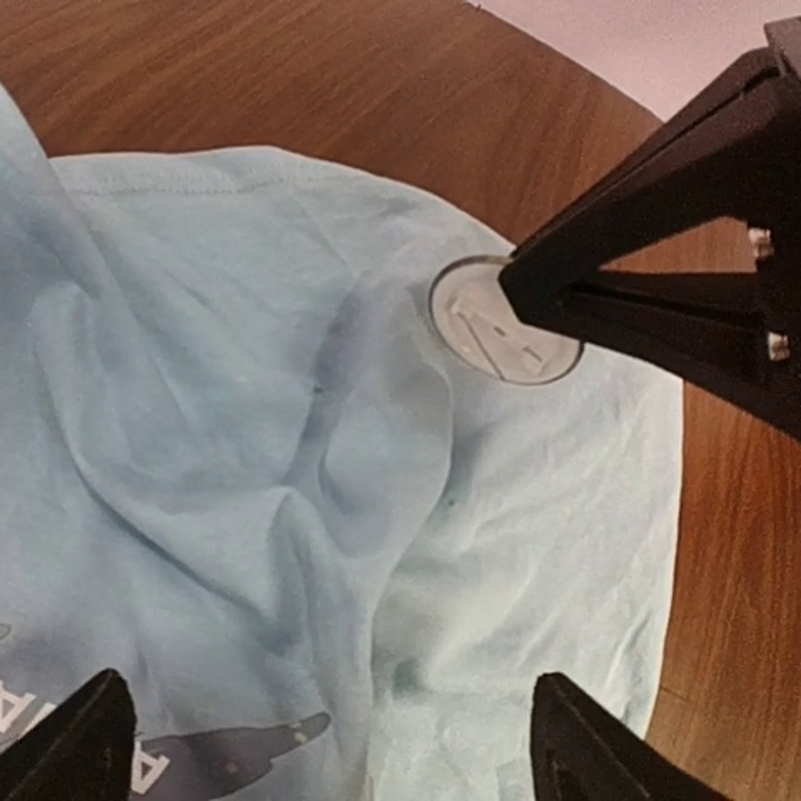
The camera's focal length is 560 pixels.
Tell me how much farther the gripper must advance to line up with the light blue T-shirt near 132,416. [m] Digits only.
0.059

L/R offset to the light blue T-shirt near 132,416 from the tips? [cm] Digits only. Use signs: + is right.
-5.0

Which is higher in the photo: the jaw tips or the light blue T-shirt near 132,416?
the light blue T-shirt near 132,416

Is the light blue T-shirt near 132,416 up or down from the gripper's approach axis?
up

